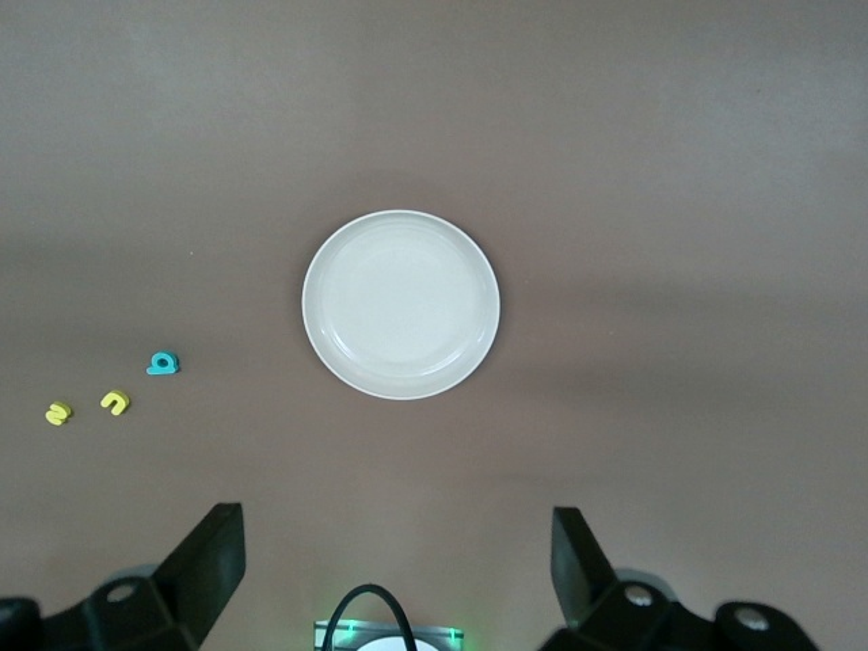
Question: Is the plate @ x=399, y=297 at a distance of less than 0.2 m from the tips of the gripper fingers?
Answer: No.

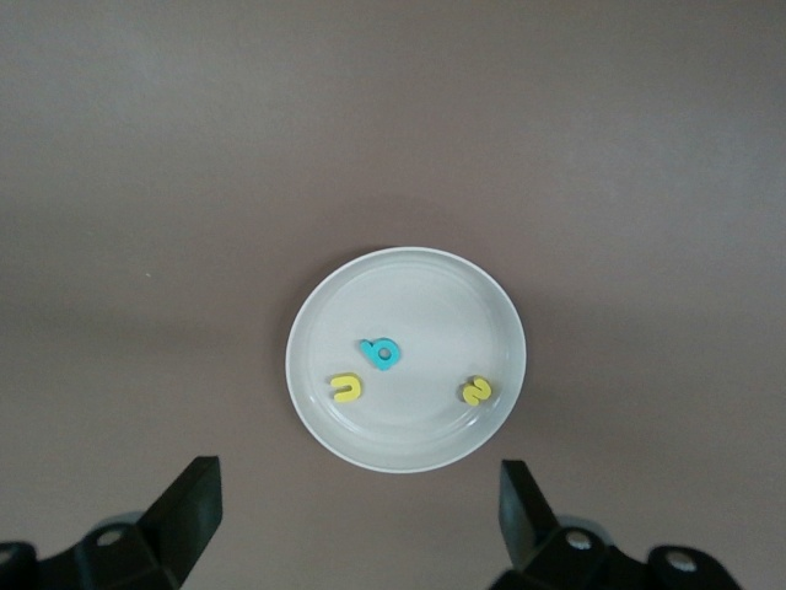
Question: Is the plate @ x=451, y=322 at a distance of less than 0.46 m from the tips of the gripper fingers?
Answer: Yes.

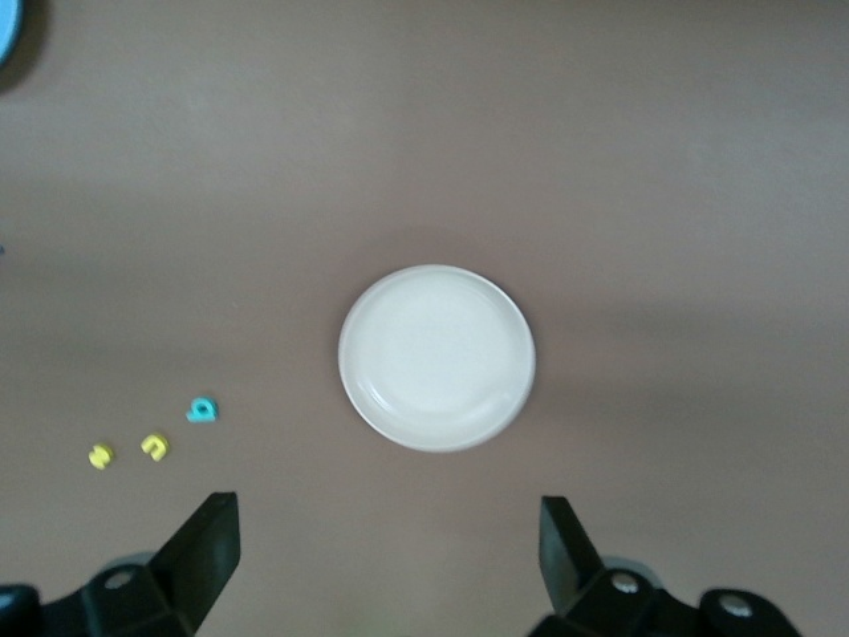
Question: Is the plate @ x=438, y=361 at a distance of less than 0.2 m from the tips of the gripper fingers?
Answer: No.

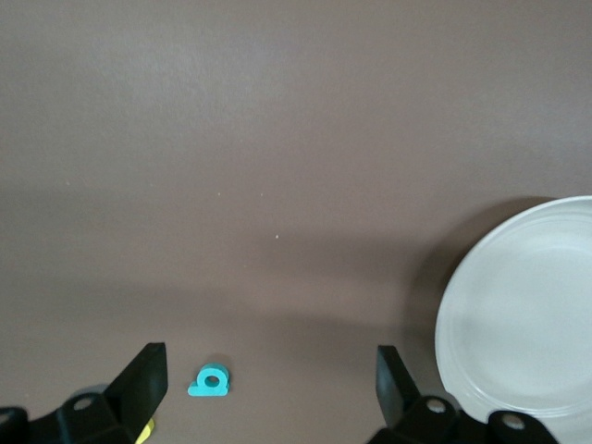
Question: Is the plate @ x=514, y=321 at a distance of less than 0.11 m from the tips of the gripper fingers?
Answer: No.

